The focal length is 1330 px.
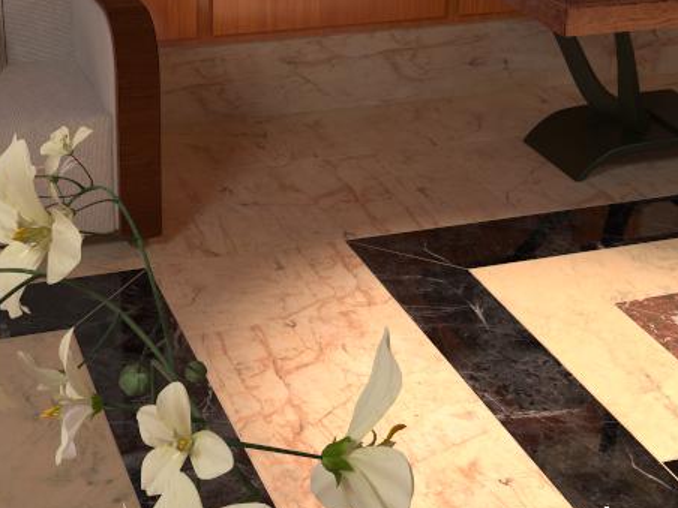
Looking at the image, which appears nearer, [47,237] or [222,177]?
[47,237]

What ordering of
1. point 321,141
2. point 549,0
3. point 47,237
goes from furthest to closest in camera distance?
point 321,141 > point 549,0 > point 47,237

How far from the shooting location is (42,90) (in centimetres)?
311

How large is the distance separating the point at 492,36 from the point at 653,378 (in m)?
1.72

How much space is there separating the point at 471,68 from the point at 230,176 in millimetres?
1030

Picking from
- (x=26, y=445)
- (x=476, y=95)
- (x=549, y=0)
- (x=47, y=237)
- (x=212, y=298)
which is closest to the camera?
(x=47, y=237)

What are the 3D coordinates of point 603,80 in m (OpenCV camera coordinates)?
(0.89, -0.59, 4.49)

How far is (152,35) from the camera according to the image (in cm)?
302

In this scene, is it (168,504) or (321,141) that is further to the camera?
(321,141)

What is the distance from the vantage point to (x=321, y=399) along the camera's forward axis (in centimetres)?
270

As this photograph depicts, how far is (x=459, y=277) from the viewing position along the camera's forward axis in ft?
10.5

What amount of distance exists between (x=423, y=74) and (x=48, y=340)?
1.80m

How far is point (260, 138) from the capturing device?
3.91 meters

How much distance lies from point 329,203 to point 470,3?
38.3 inches

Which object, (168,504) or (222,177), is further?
(222,177)

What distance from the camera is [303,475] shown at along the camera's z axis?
2.48m

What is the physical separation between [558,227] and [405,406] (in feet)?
3.13

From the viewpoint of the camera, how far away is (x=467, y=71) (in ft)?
14.0

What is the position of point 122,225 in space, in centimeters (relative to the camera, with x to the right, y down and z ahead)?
(-52, -7, 317)

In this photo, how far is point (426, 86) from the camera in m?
4.24

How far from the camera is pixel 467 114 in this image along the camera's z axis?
415 centimetres

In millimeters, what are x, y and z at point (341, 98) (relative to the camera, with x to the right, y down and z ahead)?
(7, -489, 4147)

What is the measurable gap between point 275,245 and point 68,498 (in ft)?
3.51
